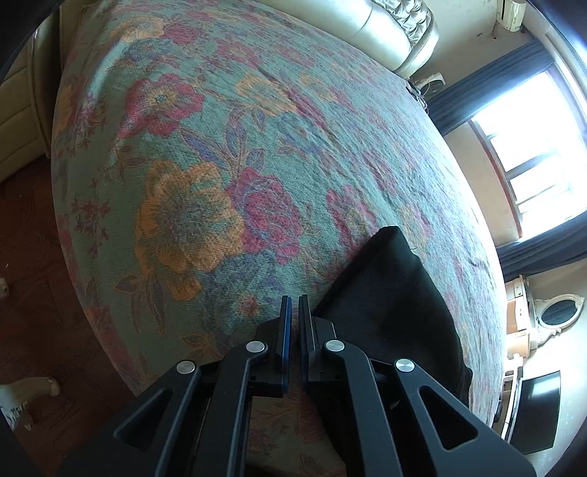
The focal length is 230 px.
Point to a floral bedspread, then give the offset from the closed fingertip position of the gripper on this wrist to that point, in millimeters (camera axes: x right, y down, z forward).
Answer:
(205, 190), offset (-54, -68, -3)

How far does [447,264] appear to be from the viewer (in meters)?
0.34

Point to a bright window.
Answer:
(528, 136)

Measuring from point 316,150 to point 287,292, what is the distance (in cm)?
14.6

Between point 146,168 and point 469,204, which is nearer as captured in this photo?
point 146,168

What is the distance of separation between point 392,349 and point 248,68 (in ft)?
1.05

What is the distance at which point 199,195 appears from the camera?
0.12m

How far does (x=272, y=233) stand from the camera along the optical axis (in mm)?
148

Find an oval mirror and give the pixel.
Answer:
[557, 315]

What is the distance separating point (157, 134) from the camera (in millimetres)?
119

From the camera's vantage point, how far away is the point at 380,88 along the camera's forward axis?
0.54 metres

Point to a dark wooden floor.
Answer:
(33, 279)

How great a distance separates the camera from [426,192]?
38.8 cm

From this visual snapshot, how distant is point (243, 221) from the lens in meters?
0.14

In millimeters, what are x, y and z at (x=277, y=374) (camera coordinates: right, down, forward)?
(-5, 44, 67)

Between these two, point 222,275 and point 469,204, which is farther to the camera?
point 469,204

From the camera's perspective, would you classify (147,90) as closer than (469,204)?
Yes

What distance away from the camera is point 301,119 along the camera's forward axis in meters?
0.22

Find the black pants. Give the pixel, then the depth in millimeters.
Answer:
[389, 301], 156 millimeters

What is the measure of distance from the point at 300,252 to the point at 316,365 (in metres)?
0.10

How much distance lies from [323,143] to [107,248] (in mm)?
222

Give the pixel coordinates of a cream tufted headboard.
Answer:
(385, 33)

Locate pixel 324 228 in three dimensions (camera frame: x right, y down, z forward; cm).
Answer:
(2.5, -1.4, 18.2)
